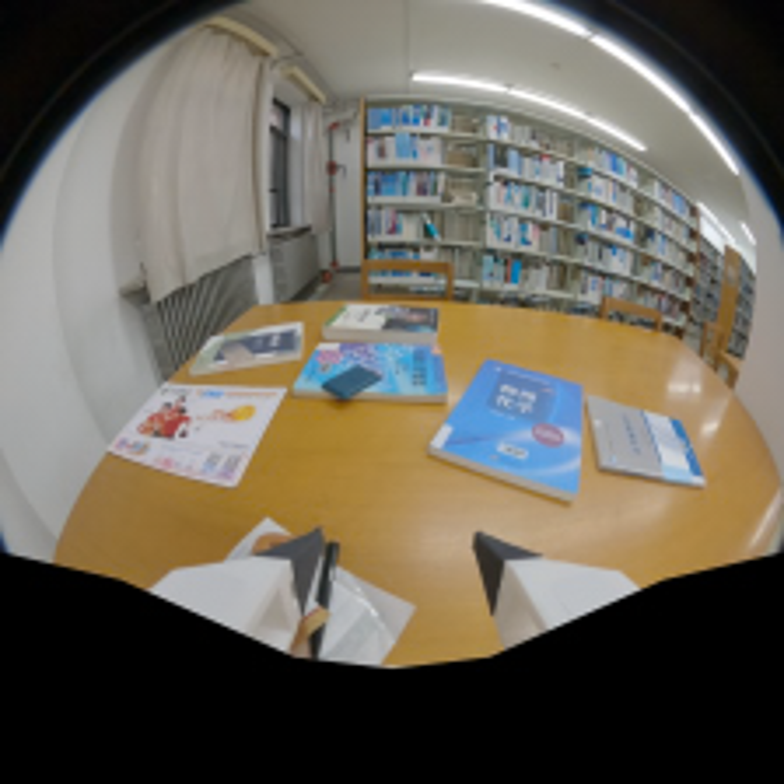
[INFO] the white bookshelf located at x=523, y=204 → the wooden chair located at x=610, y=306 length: 155.0 centimetres
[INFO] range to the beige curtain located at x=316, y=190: 329.9 centimetres
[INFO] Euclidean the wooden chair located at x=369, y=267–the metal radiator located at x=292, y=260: 233.8 centimetres
